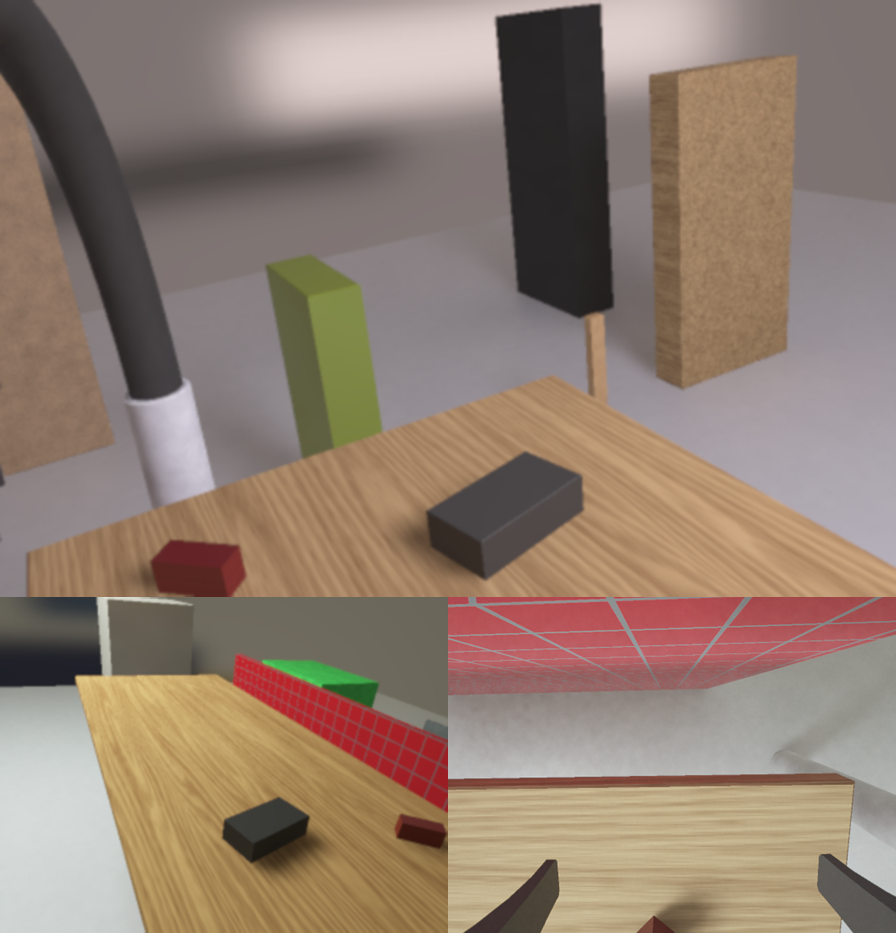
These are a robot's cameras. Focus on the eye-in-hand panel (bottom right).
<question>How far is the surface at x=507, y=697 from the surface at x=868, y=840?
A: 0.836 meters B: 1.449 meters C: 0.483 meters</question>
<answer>B</answer>
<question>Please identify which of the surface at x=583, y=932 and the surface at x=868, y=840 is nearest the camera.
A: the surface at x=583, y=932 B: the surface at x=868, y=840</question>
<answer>A</answer>
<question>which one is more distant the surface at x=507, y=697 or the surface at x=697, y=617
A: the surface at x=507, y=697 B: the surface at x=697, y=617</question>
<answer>A</answer>
